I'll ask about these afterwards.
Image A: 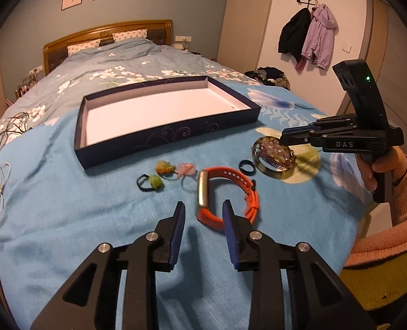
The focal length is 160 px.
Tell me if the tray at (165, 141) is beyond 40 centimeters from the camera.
no
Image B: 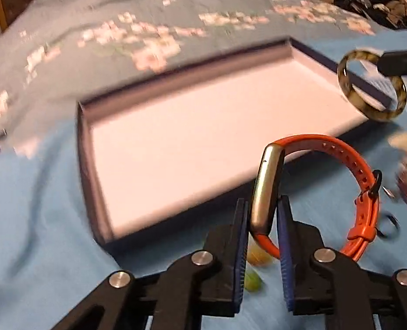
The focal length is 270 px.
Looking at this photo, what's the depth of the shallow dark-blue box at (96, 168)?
The shallow dark-blue box at (96, 168) sits about 24.9 centimeters away.
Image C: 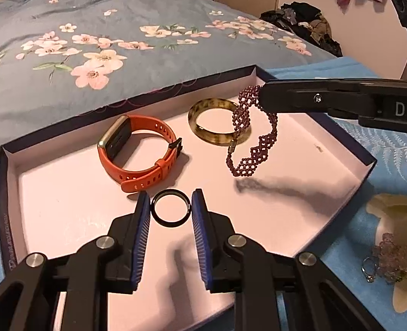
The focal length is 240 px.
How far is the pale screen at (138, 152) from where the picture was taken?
Close to 20.2 centimeters.
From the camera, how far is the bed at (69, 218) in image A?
Roughly 11.5 centimeters from the viewpoint.
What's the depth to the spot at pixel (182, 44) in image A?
Depth: 192.2 centimeters.
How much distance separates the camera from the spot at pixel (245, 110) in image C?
Roughly 15.0 centimeters from the viewpoint.
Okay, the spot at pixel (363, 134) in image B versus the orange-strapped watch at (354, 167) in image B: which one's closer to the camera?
The orange-strapped watch at (354, 167) in image B, it seems.
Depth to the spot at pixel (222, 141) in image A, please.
It's roughly 23.2 centimeters from the lens.
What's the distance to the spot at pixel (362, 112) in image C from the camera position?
The spot at pixel (362, 112) in image C sits about 8.7 centimeters away.
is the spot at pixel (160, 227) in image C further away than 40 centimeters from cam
no
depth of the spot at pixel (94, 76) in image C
37.1 centimeters, roughly.
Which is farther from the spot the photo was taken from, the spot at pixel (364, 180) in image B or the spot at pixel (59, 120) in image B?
The more distant is the spot at pixel (59, 120) in image B.
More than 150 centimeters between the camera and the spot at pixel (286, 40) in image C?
no
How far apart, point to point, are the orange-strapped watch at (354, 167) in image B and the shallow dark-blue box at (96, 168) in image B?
About 22.1 centimeters.
